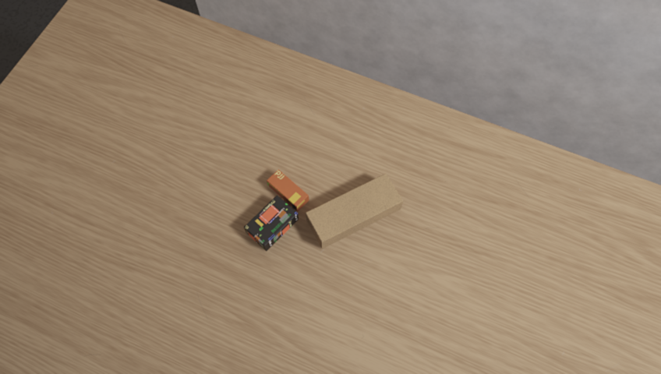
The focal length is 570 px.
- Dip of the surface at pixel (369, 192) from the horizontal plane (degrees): 0
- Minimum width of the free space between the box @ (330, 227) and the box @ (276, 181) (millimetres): 19
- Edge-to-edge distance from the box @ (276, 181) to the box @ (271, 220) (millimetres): 7
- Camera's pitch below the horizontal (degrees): 66
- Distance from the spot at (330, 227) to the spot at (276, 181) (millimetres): 113
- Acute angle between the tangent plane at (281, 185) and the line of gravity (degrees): 90
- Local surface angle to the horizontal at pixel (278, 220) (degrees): 0
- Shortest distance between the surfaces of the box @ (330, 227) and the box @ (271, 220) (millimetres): 12
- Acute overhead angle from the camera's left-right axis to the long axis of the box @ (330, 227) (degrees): 28
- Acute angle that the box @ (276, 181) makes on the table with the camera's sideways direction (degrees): 43
